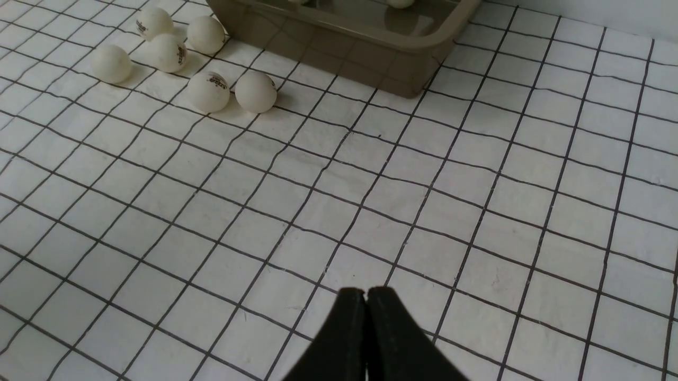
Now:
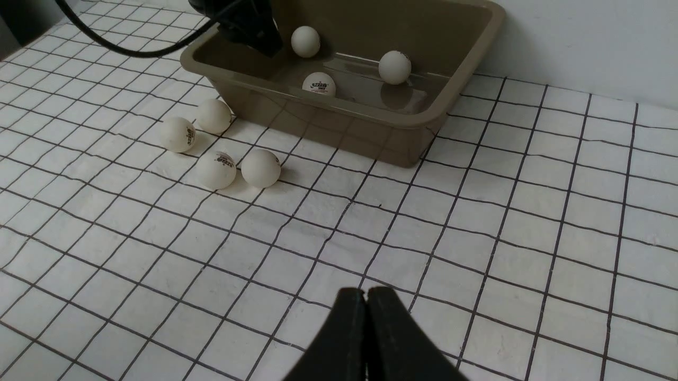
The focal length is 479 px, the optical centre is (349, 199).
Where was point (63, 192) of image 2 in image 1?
[49, 110]
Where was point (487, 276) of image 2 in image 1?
[486, 210]
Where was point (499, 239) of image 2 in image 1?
[500, 174]
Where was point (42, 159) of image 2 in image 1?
[25, 75]
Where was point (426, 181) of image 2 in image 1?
[429, 112]
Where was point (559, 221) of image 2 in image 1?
[563, 157]
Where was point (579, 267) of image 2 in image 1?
[579, 204]
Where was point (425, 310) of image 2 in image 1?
[421, 241]
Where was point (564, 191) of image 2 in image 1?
[571, 128]
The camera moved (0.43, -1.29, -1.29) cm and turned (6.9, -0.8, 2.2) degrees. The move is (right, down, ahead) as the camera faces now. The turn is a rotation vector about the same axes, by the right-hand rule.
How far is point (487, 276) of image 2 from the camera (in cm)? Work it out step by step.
Match in image 1: (486, 210)
Lens distortion: small
With the camera's turn undone = (486, 210) rotated by (-6.9, 0.8, -2.2) degrees = (496, 263)
Shift in y = 263 − 276 = -13 px
Pixels from centre = 263 − 199 = 64 px
Depth = (focal length × move down − pixels from centre × move ahead) / shift = (479 × (-1.29) − 64 × (-1.29)) / (-13) = (-617.91 − (-82.56)) / (-13) = -535.35 / (-13) = 41.2 cm
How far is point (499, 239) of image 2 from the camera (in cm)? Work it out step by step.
Match in image 1: (500, 174)
Lens distortion: small
With the camera's turn undone = (500, 174) rotated by (-6.9, 0.8, -2.2) degrees = (507, 226)
Shift in y = 226 − 239 = -13 px
Pixels from centre = 226 − 199 = 27 px
Depth = (focal length × move down − pixels from centre × move ahead) / shift = (479 × (-1.29) − 27 × (-1.29)) / (-13) = (-617.91 − (-34.83)) / (-13) = -583.08 / (-13) = 44.9 cm
